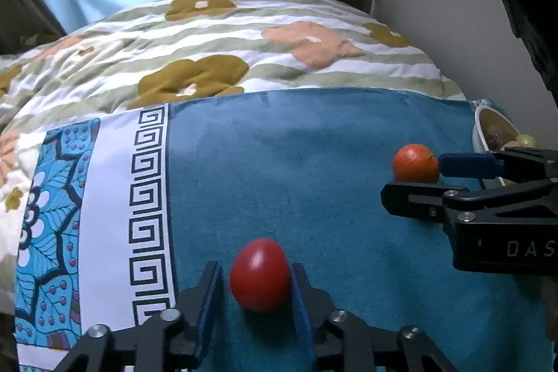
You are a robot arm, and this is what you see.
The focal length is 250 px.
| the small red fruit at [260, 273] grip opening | 0.028 m. |
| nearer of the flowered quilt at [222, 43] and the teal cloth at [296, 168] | The teal cloth. |
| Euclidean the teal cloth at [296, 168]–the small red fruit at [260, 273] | 0.080 m. |
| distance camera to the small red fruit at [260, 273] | 0.105 m. |
